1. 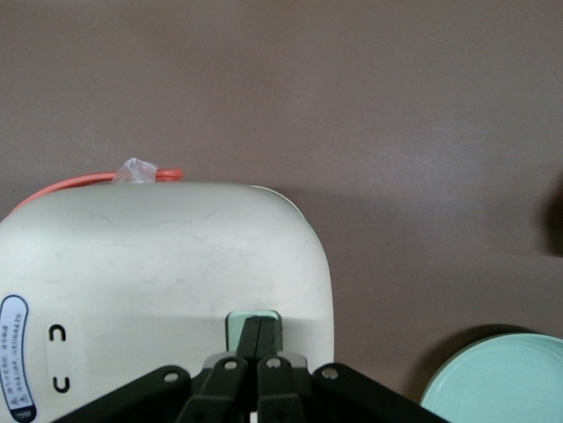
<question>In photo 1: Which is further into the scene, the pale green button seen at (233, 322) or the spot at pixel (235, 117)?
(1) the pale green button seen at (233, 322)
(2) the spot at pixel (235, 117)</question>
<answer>2</answer>
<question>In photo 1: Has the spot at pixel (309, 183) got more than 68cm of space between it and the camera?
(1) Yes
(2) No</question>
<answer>2</answer>
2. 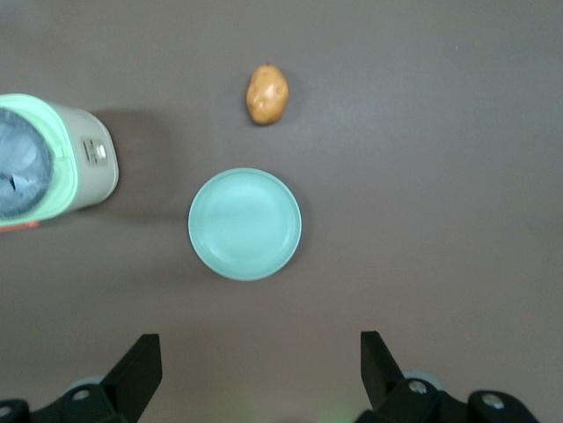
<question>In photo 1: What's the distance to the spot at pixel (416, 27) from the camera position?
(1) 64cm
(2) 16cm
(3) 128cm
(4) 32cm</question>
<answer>4</answer>
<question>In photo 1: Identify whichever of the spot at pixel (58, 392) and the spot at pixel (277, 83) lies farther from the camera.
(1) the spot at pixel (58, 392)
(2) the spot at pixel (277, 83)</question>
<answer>2</answer>
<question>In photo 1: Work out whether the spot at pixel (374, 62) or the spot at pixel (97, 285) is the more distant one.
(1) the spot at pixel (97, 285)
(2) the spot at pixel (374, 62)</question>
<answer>2</answer>
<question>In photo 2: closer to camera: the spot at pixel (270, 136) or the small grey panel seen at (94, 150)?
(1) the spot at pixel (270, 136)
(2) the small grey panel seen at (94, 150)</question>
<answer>2</answer>
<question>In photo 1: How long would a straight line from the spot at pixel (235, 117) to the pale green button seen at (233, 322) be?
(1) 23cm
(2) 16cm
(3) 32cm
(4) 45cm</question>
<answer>1</answer>
